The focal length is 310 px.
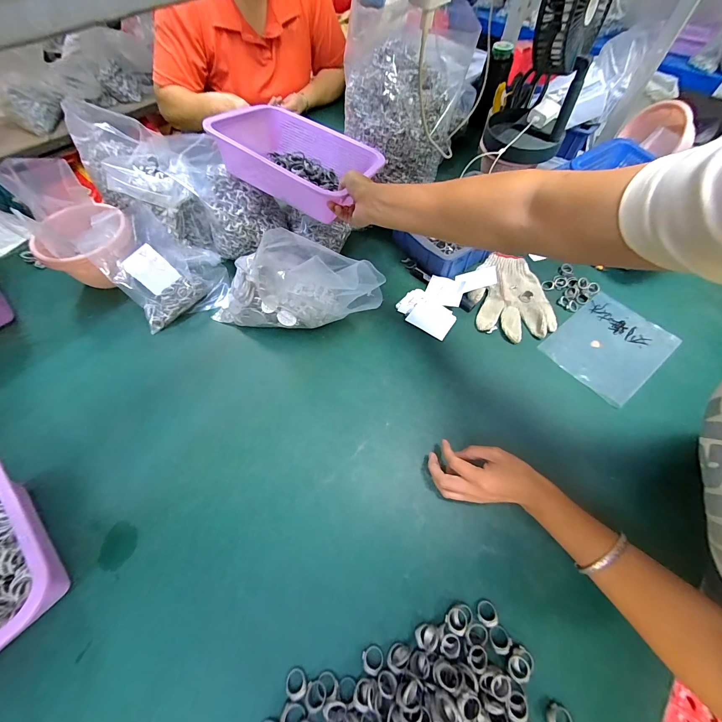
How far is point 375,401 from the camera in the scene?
1.598 ft

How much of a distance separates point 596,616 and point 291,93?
132.1cm

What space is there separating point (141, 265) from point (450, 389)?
0.573 m

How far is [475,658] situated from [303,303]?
1.649 feet

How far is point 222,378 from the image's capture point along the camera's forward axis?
0.518 meters

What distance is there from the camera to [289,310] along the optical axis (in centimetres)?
51.1

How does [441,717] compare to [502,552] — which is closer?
[441,717]

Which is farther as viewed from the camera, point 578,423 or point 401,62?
point 401,62

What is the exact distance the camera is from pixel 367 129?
55.7cm

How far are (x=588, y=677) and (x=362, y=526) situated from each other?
0.916ft

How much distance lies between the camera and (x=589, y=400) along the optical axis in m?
0.479

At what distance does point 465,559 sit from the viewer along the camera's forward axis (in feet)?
1.259

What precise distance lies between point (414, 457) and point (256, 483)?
0.746ft

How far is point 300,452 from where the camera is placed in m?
0.452

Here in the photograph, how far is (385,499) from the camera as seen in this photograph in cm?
41.8

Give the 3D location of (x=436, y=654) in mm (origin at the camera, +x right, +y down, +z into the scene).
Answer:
(81, 317, 332)

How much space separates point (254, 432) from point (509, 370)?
420mm

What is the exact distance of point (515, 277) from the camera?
60.4 cm

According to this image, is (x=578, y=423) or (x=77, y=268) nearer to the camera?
(x=578, y=423)

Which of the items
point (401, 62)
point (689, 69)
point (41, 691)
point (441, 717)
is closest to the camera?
point (441, 717)

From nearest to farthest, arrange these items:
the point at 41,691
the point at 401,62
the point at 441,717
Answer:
the point at 441,717 → the point at 41,691 → the point at 401,62

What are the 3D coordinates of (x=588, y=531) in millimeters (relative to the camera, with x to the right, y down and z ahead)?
(256, 192, 346)

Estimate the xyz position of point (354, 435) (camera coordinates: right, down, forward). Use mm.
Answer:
(-9, 111, 463)
